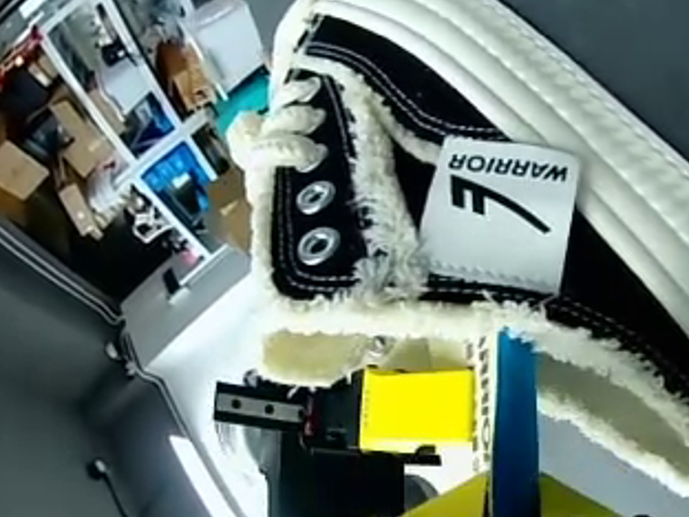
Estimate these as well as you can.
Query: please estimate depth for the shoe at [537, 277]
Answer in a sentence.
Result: From where the picture was taken, the shoe at [537, 277] is about 91 mm away.
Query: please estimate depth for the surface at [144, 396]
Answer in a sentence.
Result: From where the picture was taken, the surface at [144, 396] is about 3183 mm away.
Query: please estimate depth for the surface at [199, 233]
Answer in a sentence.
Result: From where the picture was taken, the surface at [199, 233] is about 3285 mm away.
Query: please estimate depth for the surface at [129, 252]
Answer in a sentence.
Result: From where the picture was taken, the surface at [129, 252] is about 3270 mm away.
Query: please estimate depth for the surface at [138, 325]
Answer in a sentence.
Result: From where the picture was taken, the surface at [138, 325] is about 3367 mm away.
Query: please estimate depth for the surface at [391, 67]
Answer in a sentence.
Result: From where the picture was taken, the surface at [391, 67] is about 133 mm away.
